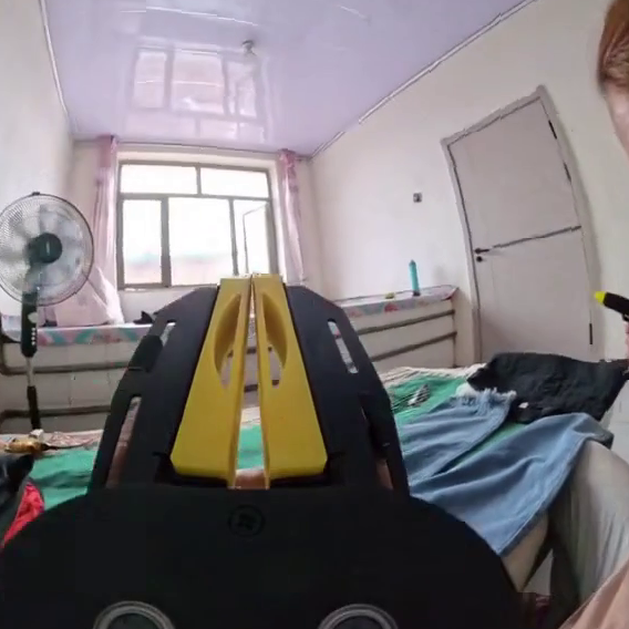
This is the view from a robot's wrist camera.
Query: Checking: how far is the point at (45, 137) from my camera right now, in m?
Result: 2.05 meters
Query: Quick check: how far is the point at (45, 137) from the point at (431, 282), in m?
Result: 4.53 meters
Query: Is the point at (455, 361) further back in the scene than the point at (239, 265)? Write 1 for yes and 0 for no.
Result: 0
Query: Is the point at (344, 109) more than 5 meters from where the picture was taken? Write 1 for yes and 0 for no.
Result: 0
Query: What's the range from the camera to the point at (274, 235), in m?
Result: 4.76 meters
Query: Distance from camera to the point at (431, 282): does it exceed 2 meters? Write 1 for yes and 0 for no.
Result: 1
Query: Say the depth of the point at (157, 39). Measure in m.
Result: 2.04 meters
